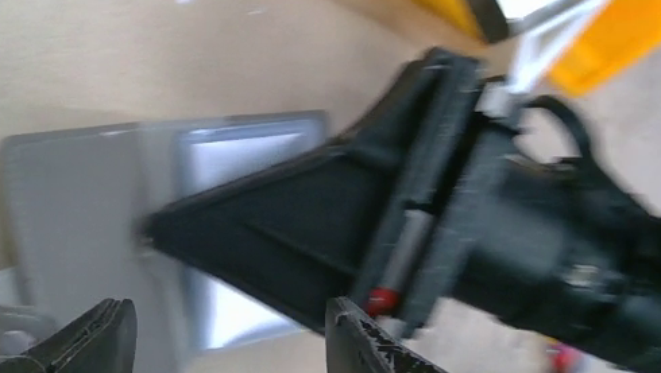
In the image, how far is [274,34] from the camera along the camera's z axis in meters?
0.264

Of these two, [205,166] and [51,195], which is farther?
[205,166]

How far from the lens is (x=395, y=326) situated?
0.187 metres

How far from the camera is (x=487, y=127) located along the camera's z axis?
18.6 centimetres

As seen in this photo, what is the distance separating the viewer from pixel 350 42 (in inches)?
11.75

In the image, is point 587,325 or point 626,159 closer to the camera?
point 587,325

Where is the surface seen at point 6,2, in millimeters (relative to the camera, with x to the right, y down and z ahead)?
(-107, -62, 182)

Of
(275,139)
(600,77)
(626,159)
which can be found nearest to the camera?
(275,139)

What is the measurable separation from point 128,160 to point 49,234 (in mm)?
41

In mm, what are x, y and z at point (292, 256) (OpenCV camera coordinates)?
(-14, 24, 199)

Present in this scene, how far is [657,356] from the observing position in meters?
0.206

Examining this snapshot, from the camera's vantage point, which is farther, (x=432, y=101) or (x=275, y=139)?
(x=275, y=139)

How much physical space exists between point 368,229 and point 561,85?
9.96 inches

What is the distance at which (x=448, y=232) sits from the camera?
0.184 metres

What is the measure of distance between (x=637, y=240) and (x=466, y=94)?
0.077 meters

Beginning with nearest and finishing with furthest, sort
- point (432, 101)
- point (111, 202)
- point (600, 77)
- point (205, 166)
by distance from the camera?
1. point (432, 101)
2. point (111, 202)
3. point (205, 166)
4. point (600, 77)

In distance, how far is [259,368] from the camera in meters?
0.280

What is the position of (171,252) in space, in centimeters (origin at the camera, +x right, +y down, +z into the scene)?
(-5.7, 2.4, 20.3)

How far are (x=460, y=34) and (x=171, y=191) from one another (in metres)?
0.217

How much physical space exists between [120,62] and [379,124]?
0.332 feet

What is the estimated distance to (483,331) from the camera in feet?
1.411

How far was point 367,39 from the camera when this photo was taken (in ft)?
1.010

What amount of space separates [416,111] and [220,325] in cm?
12.1
